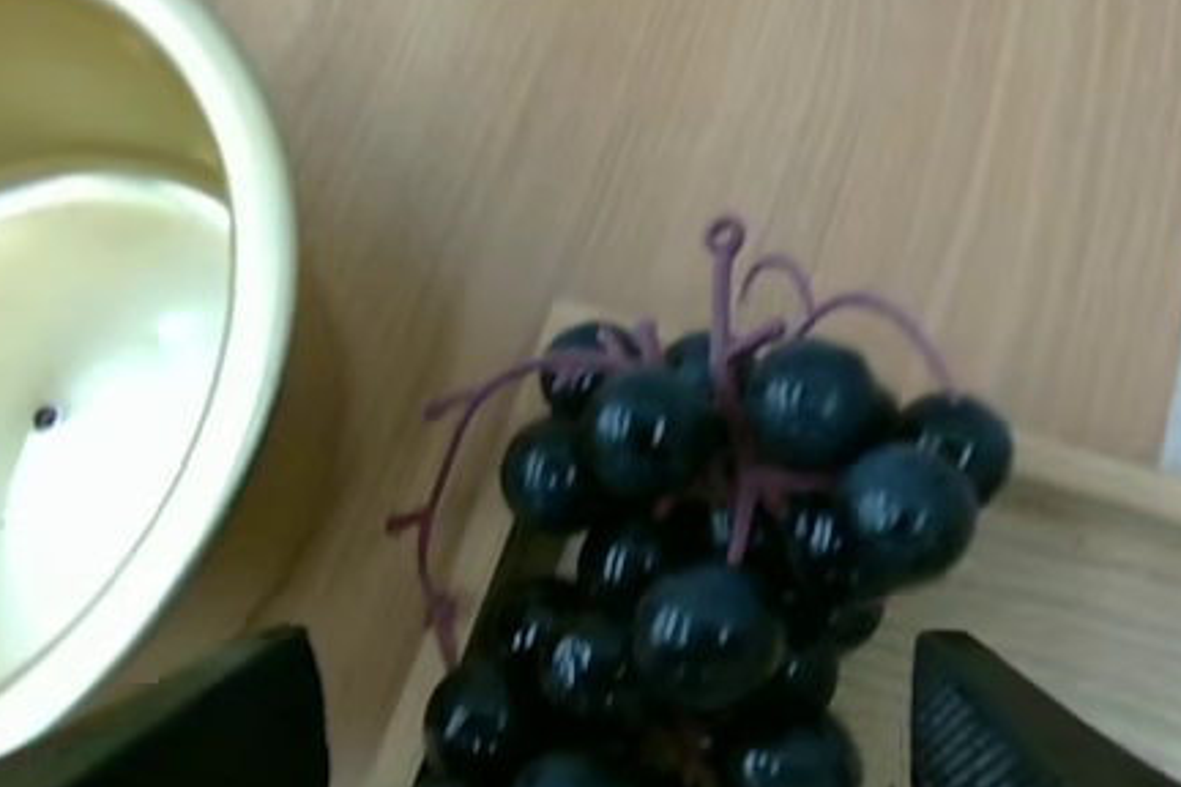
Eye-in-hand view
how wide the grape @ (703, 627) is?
0.021 meters
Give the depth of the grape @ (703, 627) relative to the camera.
0.144 meters
